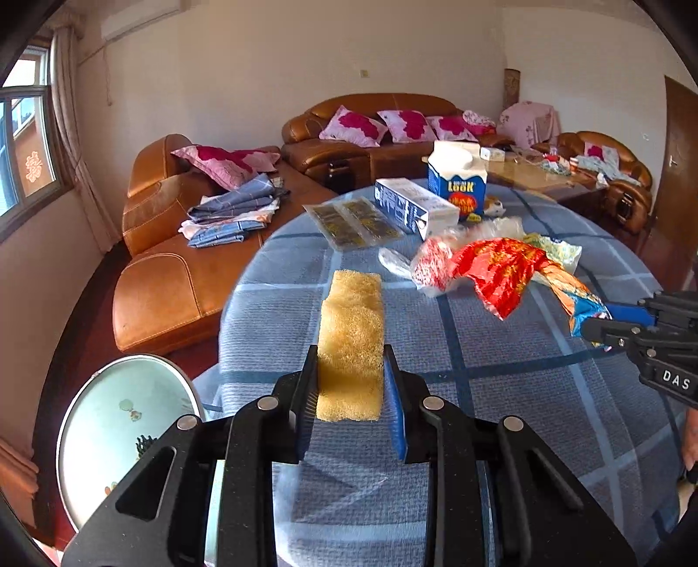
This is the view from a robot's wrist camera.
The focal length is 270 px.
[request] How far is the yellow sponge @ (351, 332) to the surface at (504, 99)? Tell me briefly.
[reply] Around 182.5 inches.
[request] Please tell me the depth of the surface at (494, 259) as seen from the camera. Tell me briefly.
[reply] Depth: 6.9 inches.
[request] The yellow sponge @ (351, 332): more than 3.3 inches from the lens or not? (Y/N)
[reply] Y
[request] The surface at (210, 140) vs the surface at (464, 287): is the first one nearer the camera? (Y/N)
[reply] N
